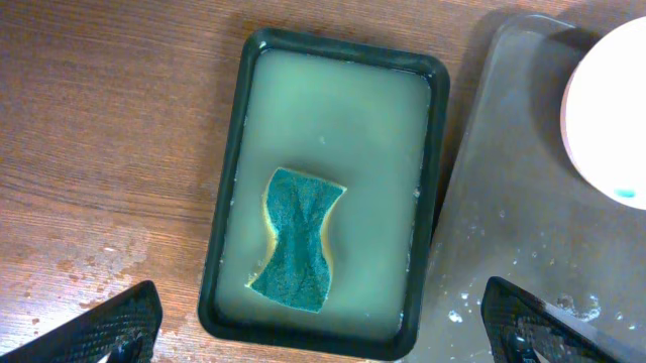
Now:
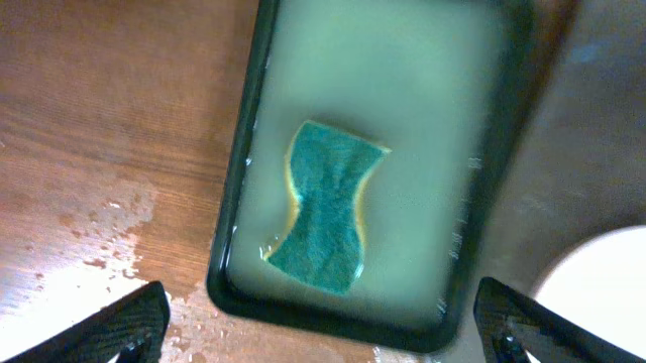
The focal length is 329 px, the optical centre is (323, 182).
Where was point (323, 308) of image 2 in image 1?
[301, 327]
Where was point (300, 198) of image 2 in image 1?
[276, 231]
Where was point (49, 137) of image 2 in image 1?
[52, 192]
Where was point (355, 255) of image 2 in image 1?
[325, 277]
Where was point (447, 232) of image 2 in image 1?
[400, 252]
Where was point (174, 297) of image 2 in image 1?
[165, 331]
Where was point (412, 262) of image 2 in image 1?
[374, 280]
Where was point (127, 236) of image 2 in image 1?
[122, 277]
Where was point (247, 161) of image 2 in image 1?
[231, 202]
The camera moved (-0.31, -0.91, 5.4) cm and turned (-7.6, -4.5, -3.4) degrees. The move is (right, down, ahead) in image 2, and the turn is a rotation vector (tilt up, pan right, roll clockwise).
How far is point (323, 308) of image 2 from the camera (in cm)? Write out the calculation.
Same point in image 1: (301, 327)
Lens distortion: small
Corrected for the turn = (301, 327) rotated by (7.6, 4.5, 3.4) degrees = (320, 276)
Disparity in y = 276 - 308 = -32 px
Pixels from centre = 276 - 182 = 94 px
Depth = (focal length * move down - pixels from centre * move ahead) / disparity = (329 * (-0.91) - 94 * 5.4) / (-32) = (-299.39 - 507.6) / (-32) = -806.99 / (-32) = 25.2 cm
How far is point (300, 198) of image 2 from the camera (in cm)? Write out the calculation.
Same point in image 1: (276, 231)
Lens distortion: small
Corrected for the turn = (276, 231) rotated by (7.6, 4.5, 3.4) degrees = (301, 185)
Disparity in y = 185 - 198 = -13 px
Pixels from centre = 185 - 182 = 3 px
Depth = (focal length * move down - pixels from centre * move ahead) / disparity = (329 * (-0.91) - 3 * 5.4) / (-13) = (-299.39 - 16.2) / (-13) = -315.59 / (-13) = 24.3 cm
